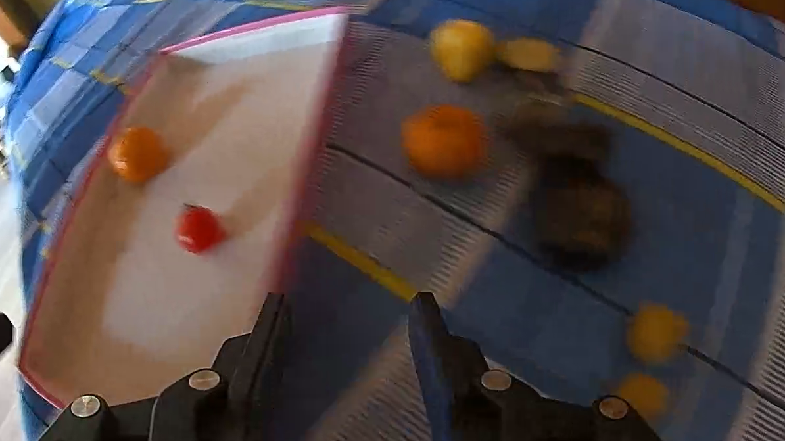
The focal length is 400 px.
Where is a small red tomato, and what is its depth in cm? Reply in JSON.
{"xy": [198, 229], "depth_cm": 20.9}
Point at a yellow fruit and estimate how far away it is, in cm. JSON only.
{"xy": [461, 49], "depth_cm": 23.0}
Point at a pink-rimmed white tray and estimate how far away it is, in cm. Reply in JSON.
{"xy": [318, 125], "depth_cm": 22.1}
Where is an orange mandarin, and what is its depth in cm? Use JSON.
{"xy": [137, 154], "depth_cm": 26.0}
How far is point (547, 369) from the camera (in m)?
0.148
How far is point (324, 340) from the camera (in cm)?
18.1
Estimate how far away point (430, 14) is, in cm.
28.5
